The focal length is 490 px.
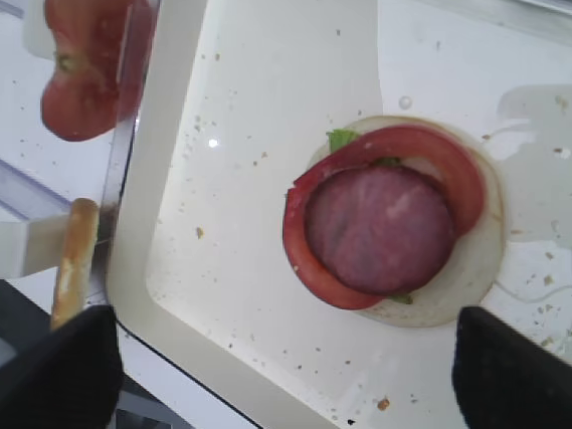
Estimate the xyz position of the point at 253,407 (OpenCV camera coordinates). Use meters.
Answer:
(-0.018, 0.105, 0.270)

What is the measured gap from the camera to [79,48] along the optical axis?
9.51 inches

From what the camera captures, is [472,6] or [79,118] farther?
[79,118]

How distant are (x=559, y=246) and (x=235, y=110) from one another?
164 millimetres

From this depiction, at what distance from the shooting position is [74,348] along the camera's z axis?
0.316 ft

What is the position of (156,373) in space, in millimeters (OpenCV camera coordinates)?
(-87, 106, 332)

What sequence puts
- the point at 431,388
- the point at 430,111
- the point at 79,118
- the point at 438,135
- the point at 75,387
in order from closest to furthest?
the point at 75,387 < the point at 438,135 < the point at 430,111 < the point at 431,388 < the point at 79,118

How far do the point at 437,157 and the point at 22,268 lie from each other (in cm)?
25.0

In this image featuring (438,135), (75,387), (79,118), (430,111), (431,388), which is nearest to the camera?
(75,387)

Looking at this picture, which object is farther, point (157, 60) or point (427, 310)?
point (157, 60)

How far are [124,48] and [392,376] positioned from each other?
21.4cm

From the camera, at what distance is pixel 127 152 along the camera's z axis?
0.879 feet

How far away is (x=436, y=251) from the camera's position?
19.0 centimetres

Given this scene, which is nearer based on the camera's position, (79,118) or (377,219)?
(377,219)

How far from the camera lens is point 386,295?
0.20 m

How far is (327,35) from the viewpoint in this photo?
0.745 feet

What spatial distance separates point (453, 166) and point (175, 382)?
232mm

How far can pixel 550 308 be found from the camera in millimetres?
207

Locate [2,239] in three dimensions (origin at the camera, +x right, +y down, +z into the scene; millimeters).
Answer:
(-169, 15, 295)

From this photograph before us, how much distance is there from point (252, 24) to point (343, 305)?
144mm

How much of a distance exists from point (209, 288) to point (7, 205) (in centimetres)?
18.4

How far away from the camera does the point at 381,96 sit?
221mm

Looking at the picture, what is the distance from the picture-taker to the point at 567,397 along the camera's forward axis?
79 mm
